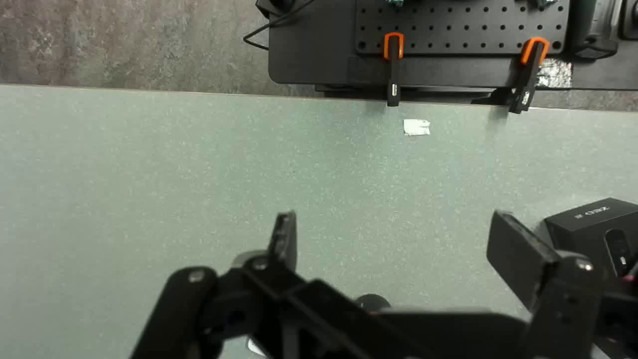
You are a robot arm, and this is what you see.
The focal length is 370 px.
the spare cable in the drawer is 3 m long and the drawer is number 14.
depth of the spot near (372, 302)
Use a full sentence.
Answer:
Along the camera's viewing axis, the spot near (372, 302) is 61.9 cm out.
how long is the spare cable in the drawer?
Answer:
3 m
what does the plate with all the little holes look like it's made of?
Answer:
probably black-painted metal
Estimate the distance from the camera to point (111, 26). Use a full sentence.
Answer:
Seen from the camera, point (111, 26) lies at a depth of 152.1 cm.
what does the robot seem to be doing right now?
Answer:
no clear task is visible, the gripper is just open over a mostly empty tabletop.
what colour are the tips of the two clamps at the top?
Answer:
the clamp tips are orange.
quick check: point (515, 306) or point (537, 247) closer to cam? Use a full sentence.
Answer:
Looking at point (515, 306) and point (537, 247), what sits nearer the lens is point (537, 247).
